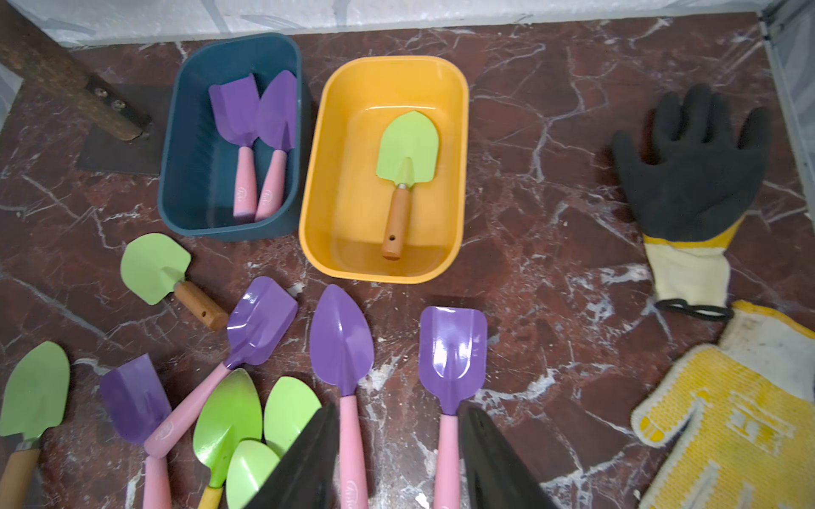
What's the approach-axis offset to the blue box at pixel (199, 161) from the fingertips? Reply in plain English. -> The axial distance from the jaws to the blue box at pixel (199, 161) is 326 mm.
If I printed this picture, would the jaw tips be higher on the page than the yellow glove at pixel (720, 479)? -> Yes.
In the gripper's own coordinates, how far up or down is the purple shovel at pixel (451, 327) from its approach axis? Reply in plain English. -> The gripper's vertical error to the purple shovel at pixel (451, 327), expressed in its own frame, is 110 mm down.
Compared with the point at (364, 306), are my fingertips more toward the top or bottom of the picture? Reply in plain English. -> The fingertips are nearer the bottom of the picture than the point at (364, 306).
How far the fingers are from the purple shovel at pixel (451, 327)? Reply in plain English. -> The separation between the fingertips and the purple shovel at pixel (451, 327) measures 214 mm.
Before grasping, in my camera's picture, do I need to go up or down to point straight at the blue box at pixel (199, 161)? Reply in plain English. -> Going by the hand-eye camera, the hand must shift toward the blue box at pixel (199, 161) up.
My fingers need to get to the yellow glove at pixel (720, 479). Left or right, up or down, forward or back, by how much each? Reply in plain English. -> The hand-frame displacement from the fingertips to the yellow glove at pixel (720, 479) is 288 mm right, 194 mm down and 86 mm forward.
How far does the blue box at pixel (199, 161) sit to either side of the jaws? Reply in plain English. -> The arm's lateral step to align the jaws with the blue box at pixel (199, 161) is 266 mm left.
